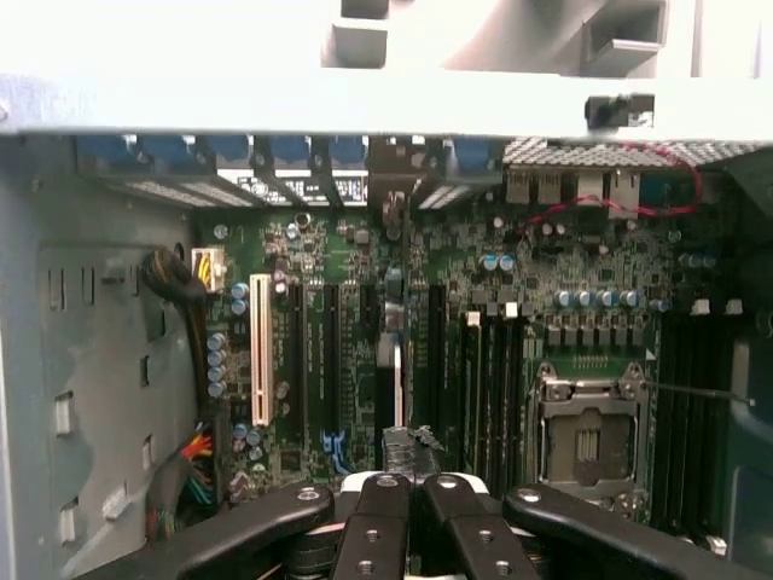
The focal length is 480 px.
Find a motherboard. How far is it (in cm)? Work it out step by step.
Position in the image: (522, 301)
Edges: (207, 325), (662, 345)
Size in the image = sqrt((662 - 207)^2 + (345 - 325)^2) = 455 px
Real size: about 27.6 cm
Distance from the camera = focal length * real size / size in the image = 480 * 27.6 / 455 = 29.1 cm
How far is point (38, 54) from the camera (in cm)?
27.1
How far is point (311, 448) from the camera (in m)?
0.29
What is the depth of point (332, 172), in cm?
17.0
